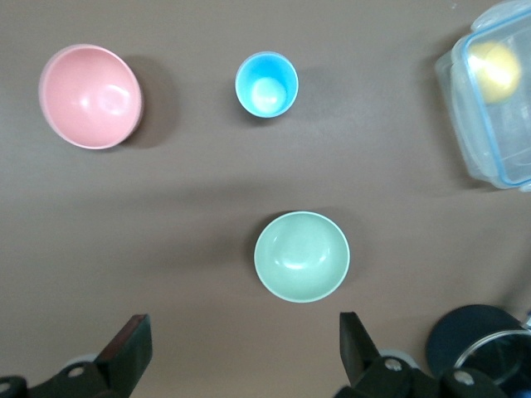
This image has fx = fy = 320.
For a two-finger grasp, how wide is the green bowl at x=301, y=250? 14.1 cm
